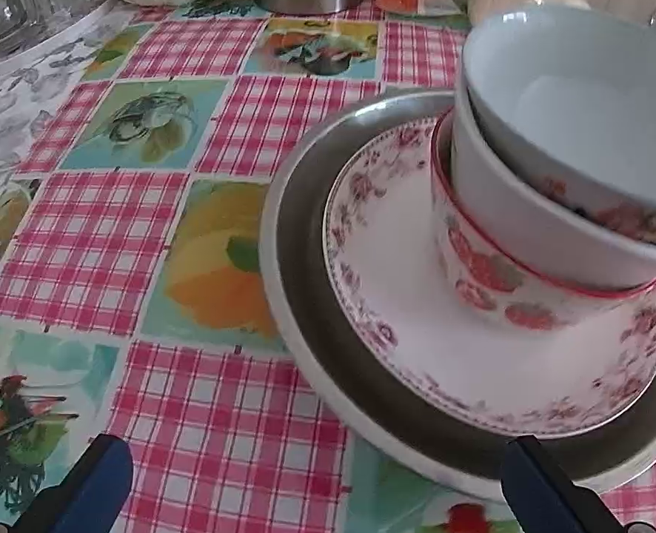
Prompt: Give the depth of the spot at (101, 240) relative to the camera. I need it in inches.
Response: 10.8 inches

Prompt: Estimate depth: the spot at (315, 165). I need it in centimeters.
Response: 22.1 centimeters

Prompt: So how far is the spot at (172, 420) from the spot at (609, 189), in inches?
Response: 8.3 inches

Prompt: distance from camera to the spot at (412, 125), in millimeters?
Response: 242 millimeters

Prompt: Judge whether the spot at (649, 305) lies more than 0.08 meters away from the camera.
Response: Yep

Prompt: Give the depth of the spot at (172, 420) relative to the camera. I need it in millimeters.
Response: 208 millimeters

